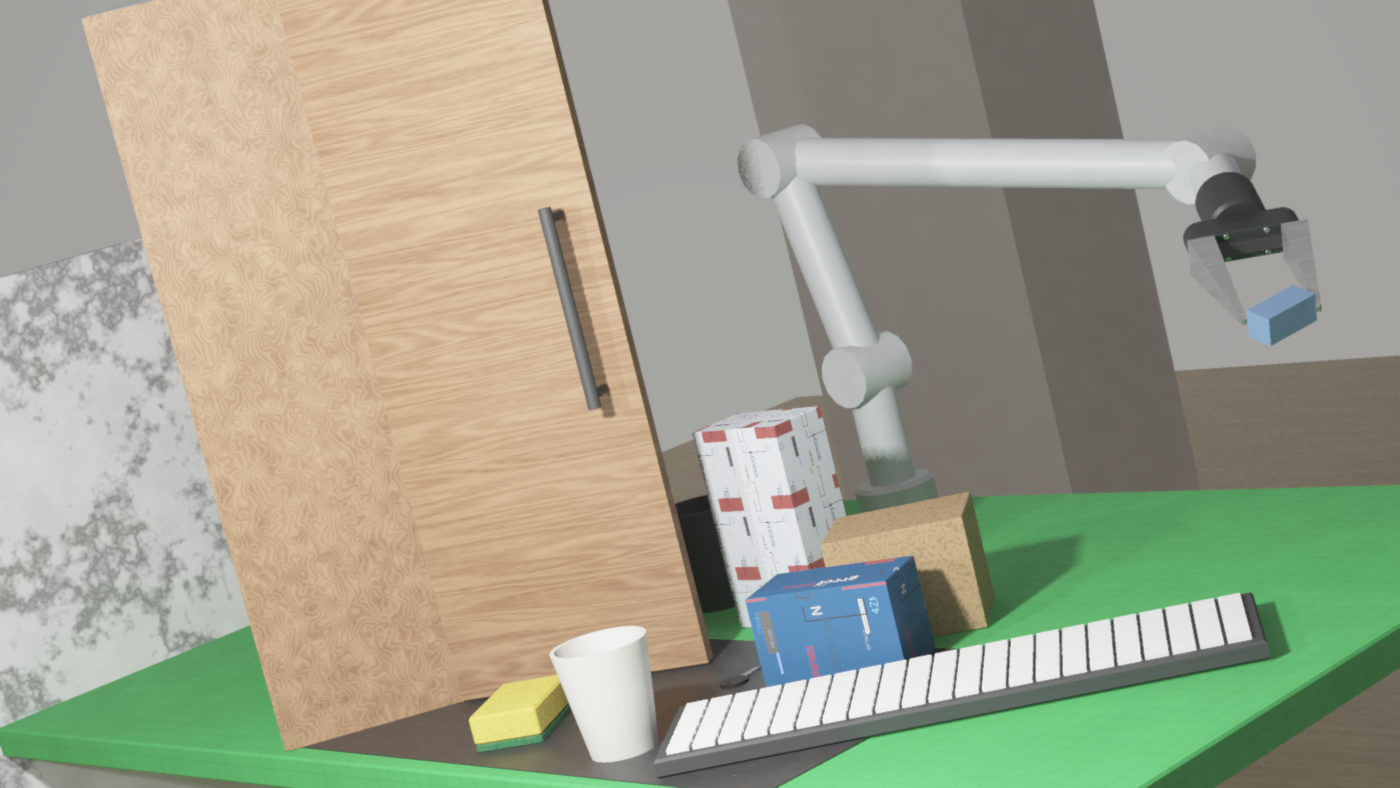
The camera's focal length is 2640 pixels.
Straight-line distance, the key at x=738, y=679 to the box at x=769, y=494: 0.18 m.
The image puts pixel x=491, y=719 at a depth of 2.04 m.
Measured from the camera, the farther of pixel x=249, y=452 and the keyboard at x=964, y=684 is pixel x=249, y=452.
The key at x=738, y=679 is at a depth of 2.07 m.
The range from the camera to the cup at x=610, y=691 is 1.92 m.
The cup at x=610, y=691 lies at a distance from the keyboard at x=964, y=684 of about 0.26 m.
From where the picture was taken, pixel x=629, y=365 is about 2.10 m away.
